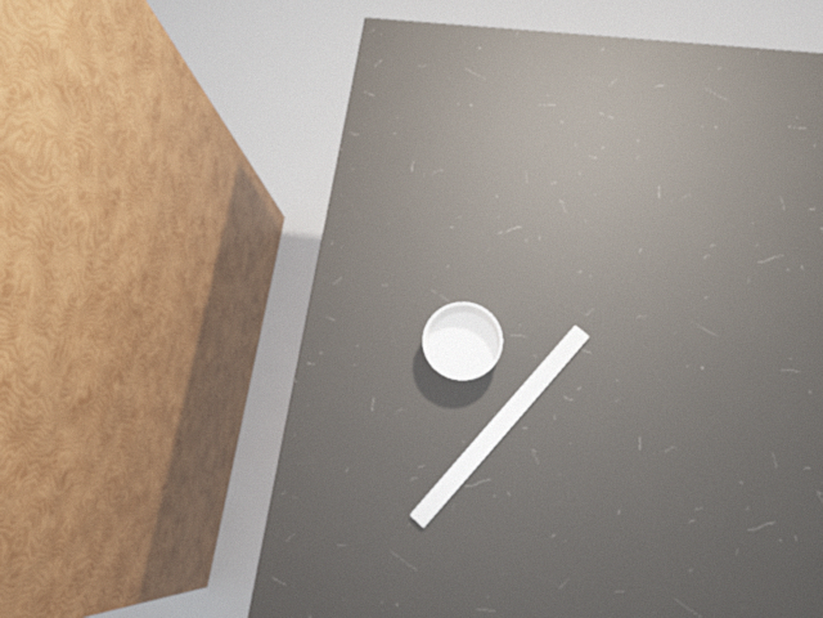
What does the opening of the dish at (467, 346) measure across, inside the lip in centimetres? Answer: 8 cm
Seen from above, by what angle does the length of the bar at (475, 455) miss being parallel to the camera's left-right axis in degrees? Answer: 48°
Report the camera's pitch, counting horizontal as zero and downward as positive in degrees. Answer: 74°
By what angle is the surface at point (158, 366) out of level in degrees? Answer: 90°
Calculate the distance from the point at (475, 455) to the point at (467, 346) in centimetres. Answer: 12 cm
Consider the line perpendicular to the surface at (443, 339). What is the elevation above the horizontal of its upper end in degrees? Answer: 90°
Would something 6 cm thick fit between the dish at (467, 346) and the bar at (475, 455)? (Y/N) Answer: N
